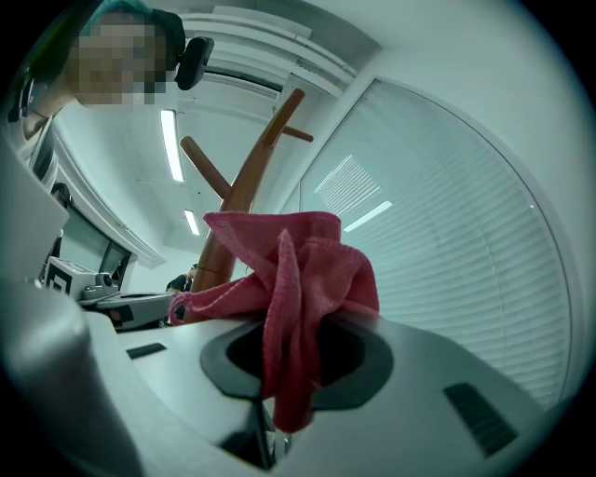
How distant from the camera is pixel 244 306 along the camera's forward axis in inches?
3.36

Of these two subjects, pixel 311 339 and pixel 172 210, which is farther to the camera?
pixel 172 210

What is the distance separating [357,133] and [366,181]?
342mm

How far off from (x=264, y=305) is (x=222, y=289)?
34 mm

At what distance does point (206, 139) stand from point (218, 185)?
243.4 cm

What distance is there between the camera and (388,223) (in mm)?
409

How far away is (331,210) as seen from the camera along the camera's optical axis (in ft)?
2.39

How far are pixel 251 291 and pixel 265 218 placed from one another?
0.05m

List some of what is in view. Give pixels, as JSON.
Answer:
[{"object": "red cloth", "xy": [298, 270]}]

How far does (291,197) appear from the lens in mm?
1388

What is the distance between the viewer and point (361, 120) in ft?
1.98

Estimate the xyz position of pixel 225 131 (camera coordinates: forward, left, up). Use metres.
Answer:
(1.574, 1.032, 1.497)

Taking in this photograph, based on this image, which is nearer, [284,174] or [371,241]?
[371,241]

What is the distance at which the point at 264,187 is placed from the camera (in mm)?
2470

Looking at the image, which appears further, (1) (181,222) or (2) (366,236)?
(1) (181,222)

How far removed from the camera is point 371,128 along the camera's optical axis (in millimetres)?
537

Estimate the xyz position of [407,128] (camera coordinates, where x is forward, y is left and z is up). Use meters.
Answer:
(0.360, -0.397, 0.404)

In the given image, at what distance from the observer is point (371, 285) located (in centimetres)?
9.4
